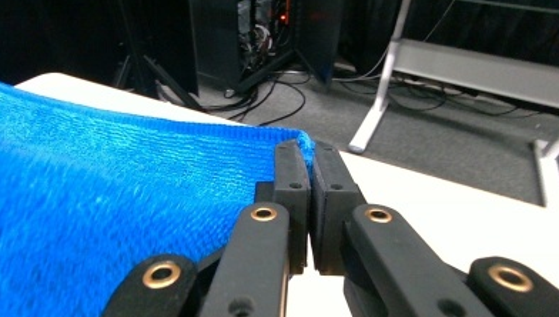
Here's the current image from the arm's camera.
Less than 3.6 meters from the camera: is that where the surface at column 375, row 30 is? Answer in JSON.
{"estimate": true}
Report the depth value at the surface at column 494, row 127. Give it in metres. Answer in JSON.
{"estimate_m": 1.51}
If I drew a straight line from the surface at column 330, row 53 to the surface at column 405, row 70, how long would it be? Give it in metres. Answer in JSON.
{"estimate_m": 0.35}
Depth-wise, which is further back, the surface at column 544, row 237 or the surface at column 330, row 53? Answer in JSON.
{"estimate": "surface at column 330, row 53"}
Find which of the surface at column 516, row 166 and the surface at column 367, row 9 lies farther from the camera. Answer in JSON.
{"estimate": "surface at column 367, row 9"}
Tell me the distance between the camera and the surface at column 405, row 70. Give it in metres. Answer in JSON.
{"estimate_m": 1.41}
